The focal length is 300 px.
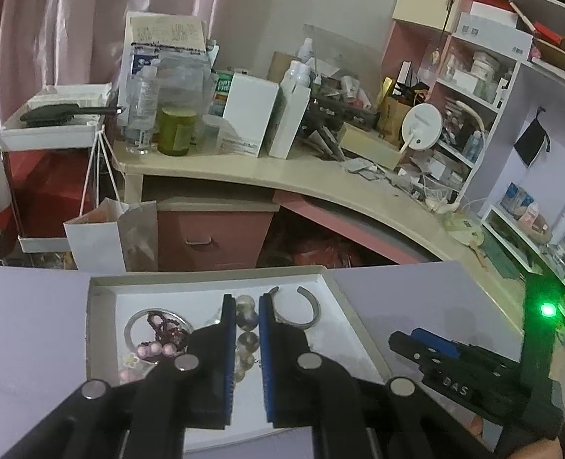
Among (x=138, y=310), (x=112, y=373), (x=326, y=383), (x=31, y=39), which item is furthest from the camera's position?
(x=31, y=39)

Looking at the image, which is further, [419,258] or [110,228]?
[419,258]

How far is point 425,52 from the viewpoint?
1054 mm

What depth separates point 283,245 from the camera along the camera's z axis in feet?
3.600

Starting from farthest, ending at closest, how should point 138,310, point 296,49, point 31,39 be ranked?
point 296,49
point 31,39
point 138,310

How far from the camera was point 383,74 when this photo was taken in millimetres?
1082

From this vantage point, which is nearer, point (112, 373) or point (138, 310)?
point (112, 373)

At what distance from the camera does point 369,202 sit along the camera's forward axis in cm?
74.2

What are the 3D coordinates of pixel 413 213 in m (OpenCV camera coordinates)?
(0.365, -0.043, 0.784)

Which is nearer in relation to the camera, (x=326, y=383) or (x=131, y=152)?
(x=326, y=383)

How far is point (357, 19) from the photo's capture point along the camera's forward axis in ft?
2.965

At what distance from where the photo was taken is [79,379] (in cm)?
20.2

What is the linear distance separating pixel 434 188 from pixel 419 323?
64.0 cm

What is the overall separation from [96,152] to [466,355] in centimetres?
61.2

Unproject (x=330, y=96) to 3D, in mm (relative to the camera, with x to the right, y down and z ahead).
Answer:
(169, -437, 927)

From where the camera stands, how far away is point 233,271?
1.147ft

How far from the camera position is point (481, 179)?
2.675 ft

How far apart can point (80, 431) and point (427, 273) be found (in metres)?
0.593

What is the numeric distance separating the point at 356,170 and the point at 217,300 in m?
0.670

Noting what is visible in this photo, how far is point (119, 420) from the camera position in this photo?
57 mm

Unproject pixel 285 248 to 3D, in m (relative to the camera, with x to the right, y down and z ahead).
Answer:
(0.010, 0.068, 1.102)

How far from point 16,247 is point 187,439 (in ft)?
1.972

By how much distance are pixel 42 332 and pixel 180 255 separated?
0.520 m
